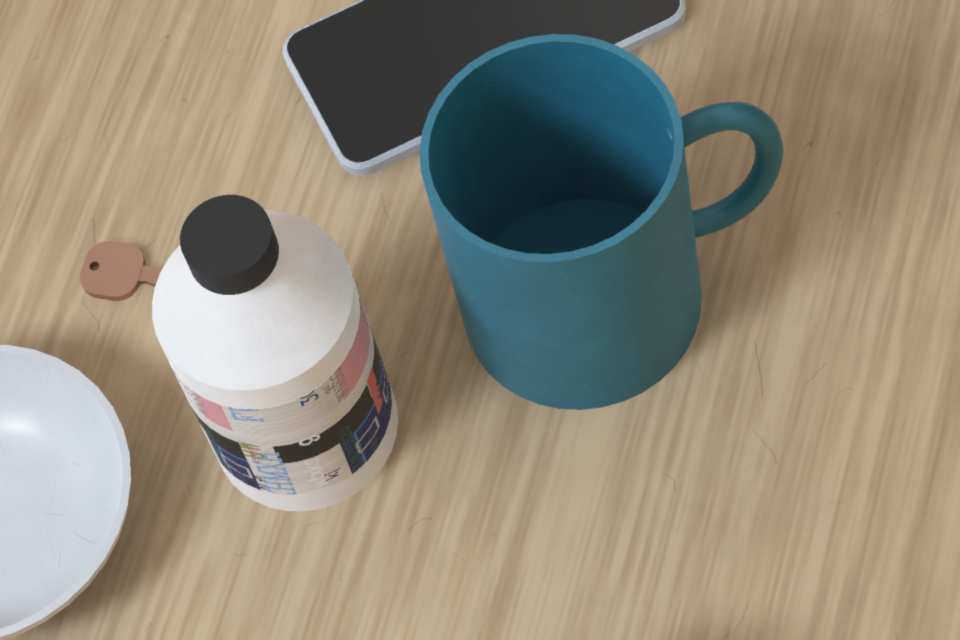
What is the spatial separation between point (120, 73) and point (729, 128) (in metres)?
0.276

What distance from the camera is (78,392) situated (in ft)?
3.318

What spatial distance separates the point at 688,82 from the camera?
1.069m

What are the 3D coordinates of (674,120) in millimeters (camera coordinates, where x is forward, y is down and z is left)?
(931, -67, -65)

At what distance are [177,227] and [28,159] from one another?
0.231 feet

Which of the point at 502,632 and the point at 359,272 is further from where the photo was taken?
the point at 359,272

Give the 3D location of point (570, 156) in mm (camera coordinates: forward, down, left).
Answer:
(1019, -60, -33)

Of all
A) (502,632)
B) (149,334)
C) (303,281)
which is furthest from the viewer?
(149,334)

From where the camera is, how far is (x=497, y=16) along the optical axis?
3.557 ft

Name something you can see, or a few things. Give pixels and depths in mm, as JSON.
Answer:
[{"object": "phone", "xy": [417, 50], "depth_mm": 1081}, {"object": "key", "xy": [116, 271], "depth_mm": 1058}]

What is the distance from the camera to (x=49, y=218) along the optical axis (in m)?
1.077

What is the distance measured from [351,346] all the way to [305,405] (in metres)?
0.025

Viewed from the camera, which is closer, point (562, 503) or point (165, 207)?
point (562, 503)

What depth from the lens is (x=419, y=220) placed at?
1.056 meters

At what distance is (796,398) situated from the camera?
1002 millimetres

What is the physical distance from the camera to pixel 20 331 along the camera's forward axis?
105.5 centimetres

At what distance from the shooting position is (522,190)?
1.031m

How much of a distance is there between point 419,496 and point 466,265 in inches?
4.08
